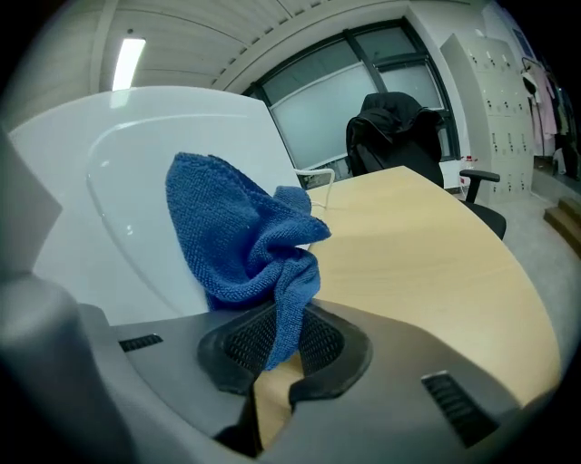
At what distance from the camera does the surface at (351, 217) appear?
It's about 307 mm away.

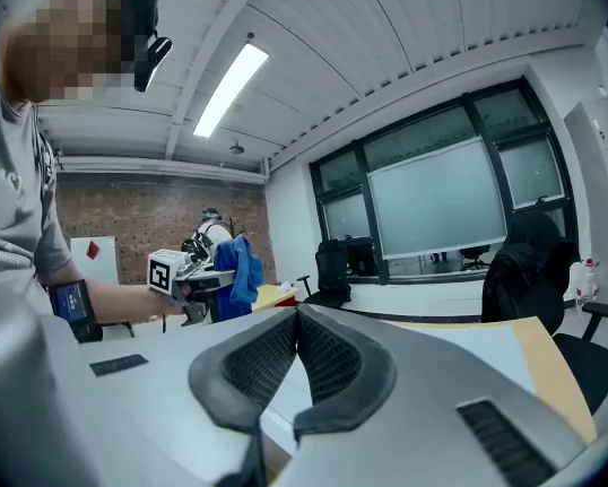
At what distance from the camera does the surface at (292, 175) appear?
It's about 3046 mm away.

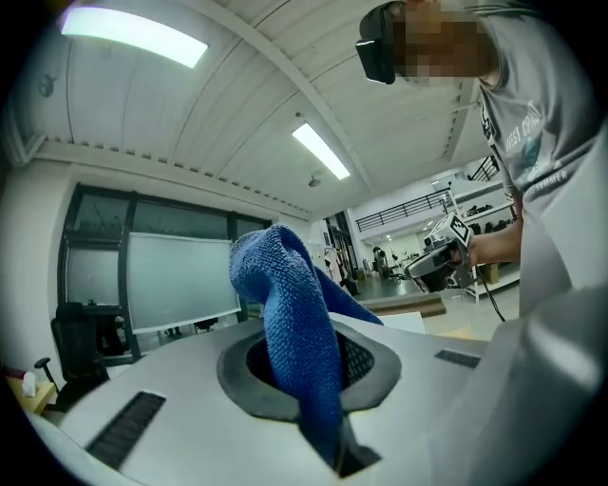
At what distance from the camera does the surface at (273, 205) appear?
It's about 3186 mm away.

